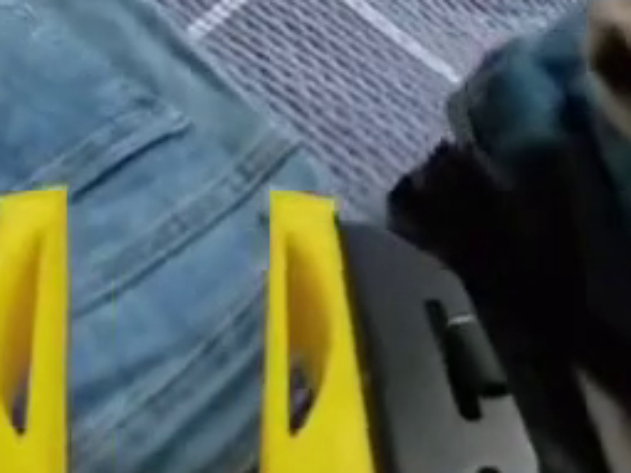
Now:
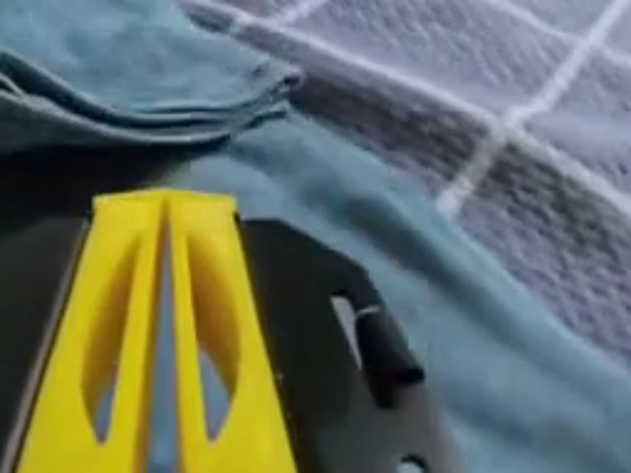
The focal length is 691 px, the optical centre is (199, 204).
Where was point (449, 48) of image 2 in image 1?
out of view
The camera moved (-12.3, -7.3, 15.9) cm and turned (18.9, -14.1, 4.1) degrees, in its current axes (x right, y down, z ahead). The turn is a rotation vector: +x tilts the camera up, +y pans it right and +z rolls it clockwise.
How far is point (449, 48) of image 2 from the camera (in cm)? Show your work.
Same point in image 1: out of view, so can't triangulate
Depth by eye: about 40.9 cm
